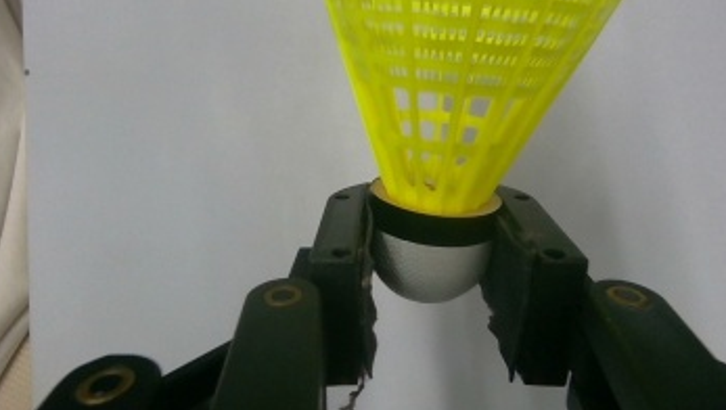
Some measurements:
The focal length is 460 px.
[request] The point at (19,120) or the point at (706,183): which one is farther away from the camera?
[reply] The point at (19,120)
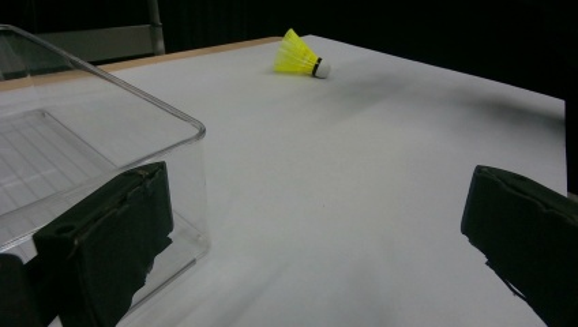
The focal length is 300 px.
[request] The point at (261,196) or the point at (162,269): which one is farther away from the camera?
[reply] The point at (261,196)
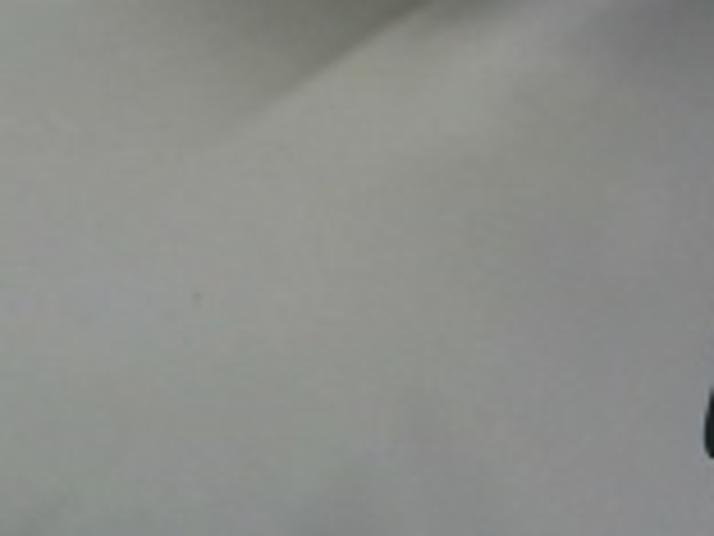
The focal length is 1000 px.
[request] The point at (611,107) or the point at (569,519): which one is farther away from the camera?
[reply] The point at (611,107)
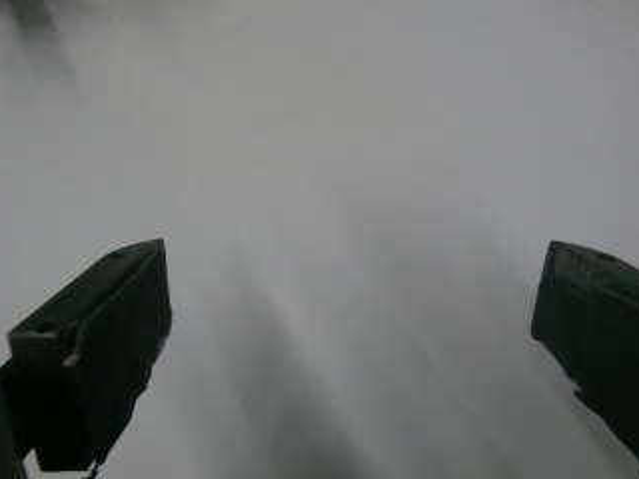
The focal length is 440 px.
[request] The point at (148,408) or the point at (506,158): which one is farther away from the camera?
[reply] The point at (506,158)
